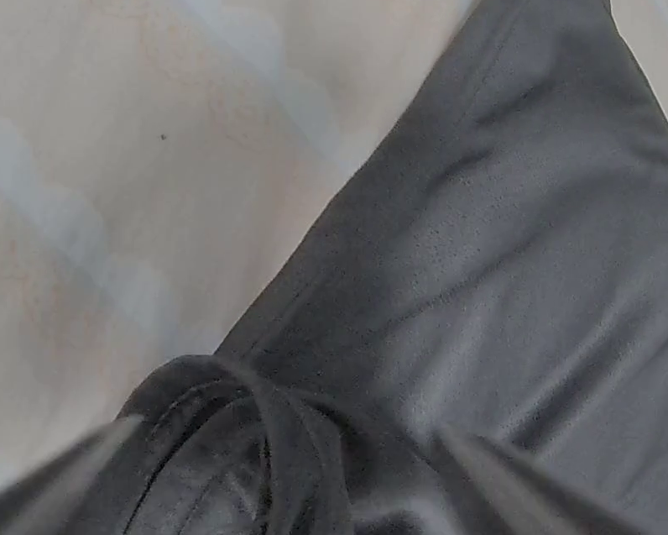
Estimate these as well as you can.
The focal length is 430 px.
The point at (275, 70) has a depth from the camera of 4.9 inches.
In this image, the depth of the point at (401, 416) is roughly 5.7 inches.
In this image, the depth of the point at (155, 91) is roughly 4.4 inches.
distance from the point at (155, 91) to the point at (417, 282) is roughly 3.9 inches
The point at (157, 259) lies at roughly 4.7 inches from the camera.
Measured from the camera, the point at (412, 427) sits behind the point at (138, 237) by 1.2 inches.
